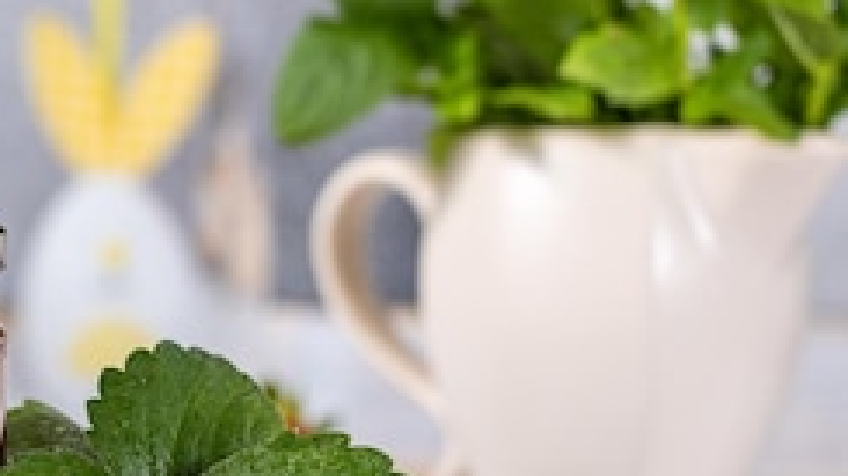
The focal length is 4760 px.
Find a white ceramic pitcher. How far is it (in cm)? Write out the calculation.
Position in the image: (589, 314)
Edges: (331, 314), (804, 314)
Span in the image = 804 - 331 = 473 px
True span ≈ 10.5 cm
Depth = focal length · true span / span in the image = 4760 · 10.5 / 473 = 105.7 cm
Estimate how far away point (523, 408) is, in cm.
107.2
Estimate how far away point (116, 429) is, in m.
0.808
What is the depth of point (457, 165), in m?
1.093
